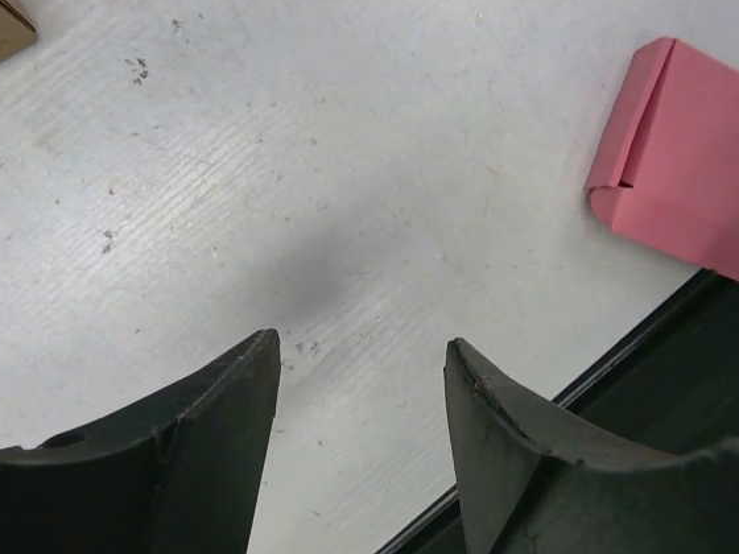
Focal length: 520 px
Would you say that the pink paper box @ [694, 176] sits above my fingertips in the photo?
Yes.

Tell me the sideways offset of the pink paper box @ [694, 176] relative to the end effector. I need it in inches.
6.5 inches to the right, more or less.

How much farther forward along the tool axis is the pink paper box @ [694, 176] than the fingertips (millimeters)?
The pink paper box @ [694, 176] is 131 millimeters ahead.

